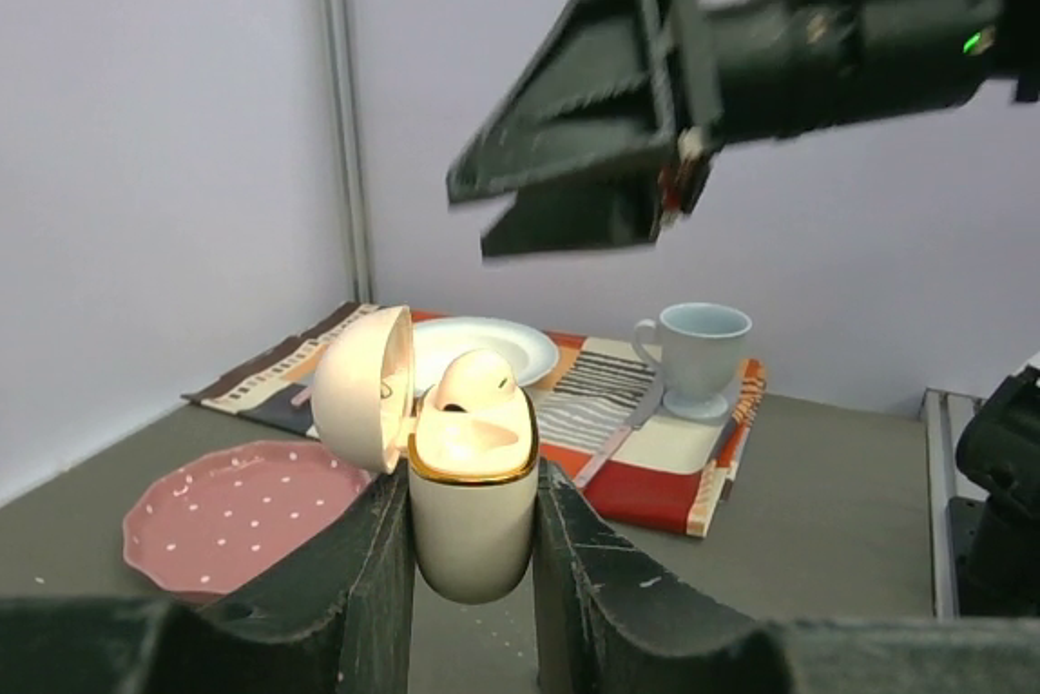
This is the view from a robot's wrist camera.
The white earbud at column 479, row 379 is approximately 1.5 centimetres in width.
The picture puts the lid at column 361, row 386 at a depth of 11.0 centimetres.
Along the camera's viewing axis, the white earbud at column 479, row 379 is 13.0 centimetres out.
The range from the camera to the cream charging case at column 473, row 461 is 11.6 centimetres.
